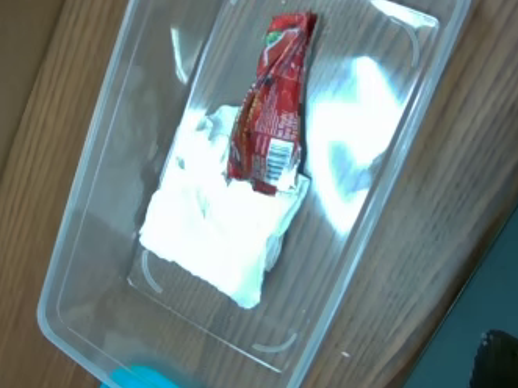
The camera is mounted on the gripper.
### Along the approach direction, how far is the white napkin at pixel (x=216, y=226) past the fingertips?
27.6 centimetres.

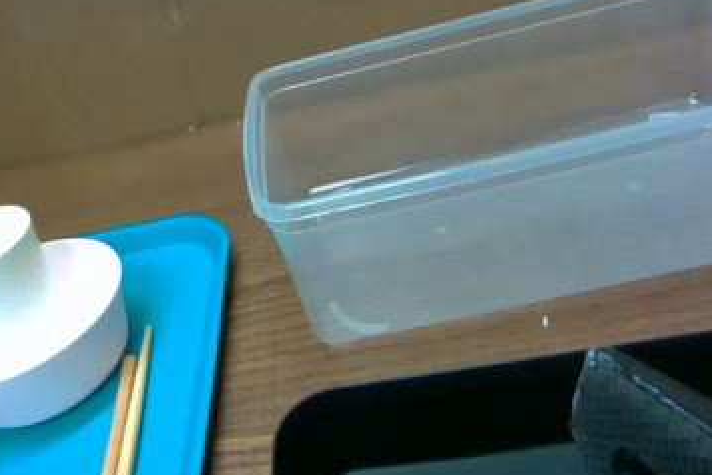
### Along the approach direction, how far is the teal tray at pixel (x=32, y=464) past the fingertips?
15.7 centimetres.

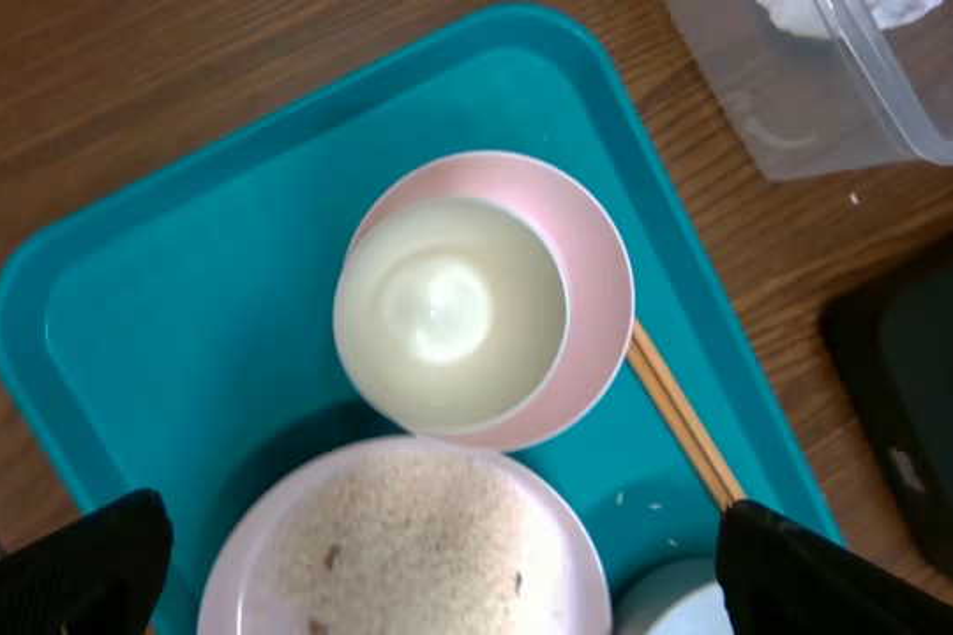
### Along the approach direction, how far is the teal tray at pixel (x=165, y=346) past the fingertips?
15.8 centimetres.

